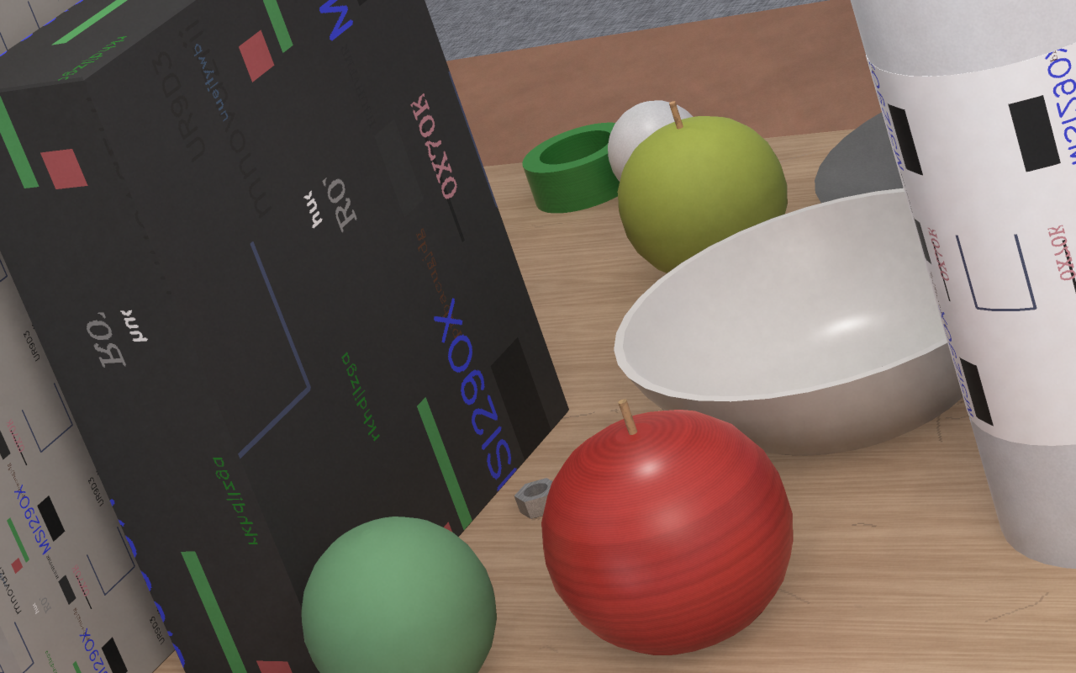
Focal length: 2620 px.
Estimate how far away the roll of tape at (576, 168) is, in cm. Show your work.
Actual span ≈ 3.6 cm
Endpoints: (529, 182), (609, 160)
Apparent span = √((609 − 529)² + (182 − 160)²) = 83 px
Depth = focal length × actual span / apparent span = 2620 × 3.6 / 83 = 113.6 cm
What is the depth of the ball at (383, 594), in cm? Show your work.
Actual span ≈ 5.4 cm
Endpoints: (303, 594), (493, 594)
Apparent span = 493 − 303 = 190 px
Depth = focal length × actual span / apparent span = 2620 × 5.4 / 190 = 74.5 cm
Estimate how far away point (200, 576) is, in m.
0.802
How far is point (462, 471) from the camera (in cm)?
86.2
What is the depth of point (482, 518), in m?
0.866
